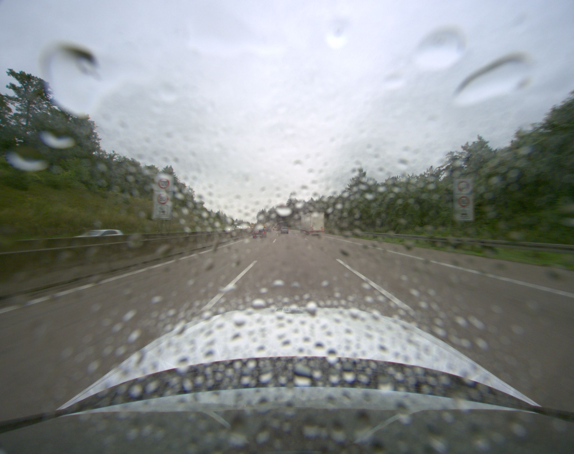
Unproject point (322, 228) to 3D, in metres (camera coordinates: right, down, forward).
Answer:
(5.45, 0.52, 36.61)

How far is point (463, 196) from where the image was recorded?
14.3 meters

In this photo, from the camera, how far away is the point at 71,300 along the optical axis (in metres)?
4.79

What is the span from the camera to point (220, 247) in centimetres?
1777

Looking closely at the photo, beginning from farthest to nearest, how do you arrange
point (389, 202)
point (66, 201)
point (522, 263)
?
point (66, 201), point (389, 202), point (522, 263)

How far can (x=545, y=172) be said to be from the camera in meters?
14.7

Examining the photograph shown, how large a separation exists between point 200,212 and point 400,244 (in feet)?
51.5

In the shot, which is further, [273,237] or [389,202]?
[389,202]

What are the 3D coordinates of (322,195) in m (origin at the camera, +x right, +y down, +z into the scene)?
(5.27, -5.05, 36.35)

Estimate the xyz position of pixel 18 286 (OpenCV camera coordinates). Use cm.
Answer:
(-661, 145, 522)

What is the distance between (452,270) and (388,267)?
1.95m

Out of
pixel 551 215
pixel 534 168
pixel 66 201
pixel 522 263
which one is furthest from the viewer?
pixel 66 201

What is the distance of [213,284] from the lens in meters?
5.91

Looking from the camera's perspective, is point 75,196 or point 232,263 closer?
point 232,263

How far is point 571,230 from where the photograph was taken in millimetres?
10515

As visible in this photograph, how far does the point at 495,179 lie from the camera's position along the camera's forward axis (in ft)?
47.4

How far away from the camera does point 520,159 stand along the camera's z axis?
44.1 ft

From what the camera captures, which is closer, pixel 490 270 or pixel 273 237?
pixel 490 270

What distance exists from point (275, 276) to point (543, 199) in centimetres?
1810

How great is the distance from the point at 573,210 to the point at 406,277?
11515 mm

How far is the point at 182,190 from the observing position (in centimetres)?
1436

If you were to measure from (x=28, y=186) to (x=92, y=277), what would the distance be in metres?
41.0

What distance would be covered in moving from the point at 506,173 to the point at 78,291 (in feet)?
70.3
